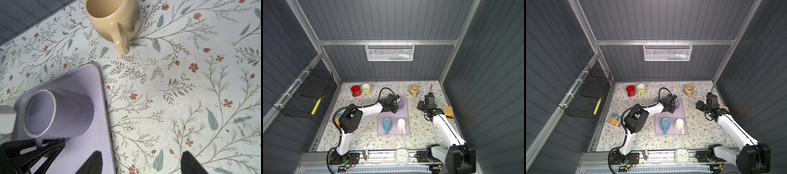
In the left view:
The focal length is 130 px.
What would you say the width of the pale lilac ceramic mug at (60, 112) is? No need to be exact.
~8 centimetres.
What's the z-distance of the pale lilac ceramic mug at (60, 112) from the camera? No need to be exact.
~21 centimetres.
